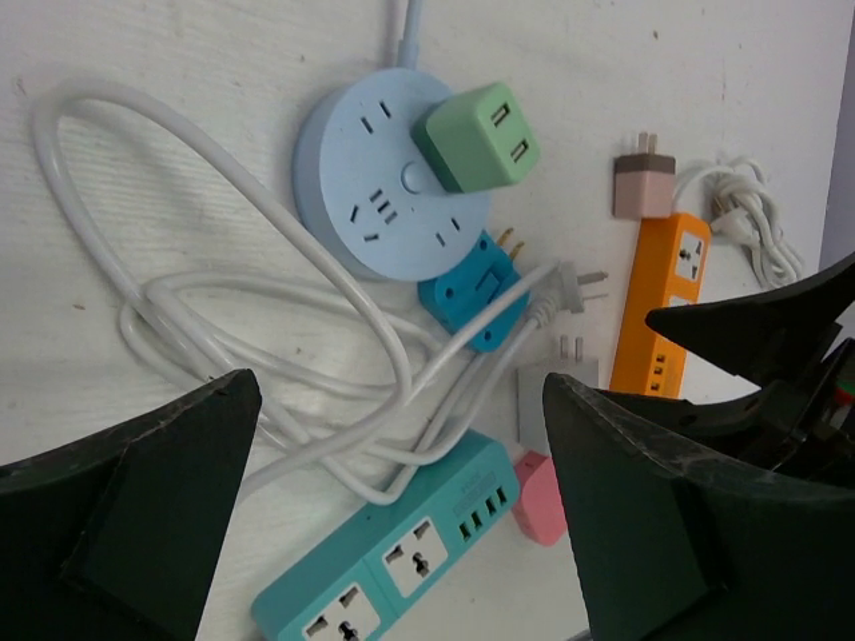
If I want to set a napkin beside the orange power strip on the side away from the plug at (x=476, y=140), which side of the orange power strip is that in the image, left or right? Answer in JSON.

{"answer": "right"}

Sweeping across the image from its left edge, which of the round blue socket hub or the orange power strip would the gripper draw level with first? Answer in JSON.

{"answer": "the round blue socket hub"}

A robot reported the orange power strip as the more distant object compared with the round blue socket hub. Was that report accurate? Answer in JSON.

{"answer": "yes"}

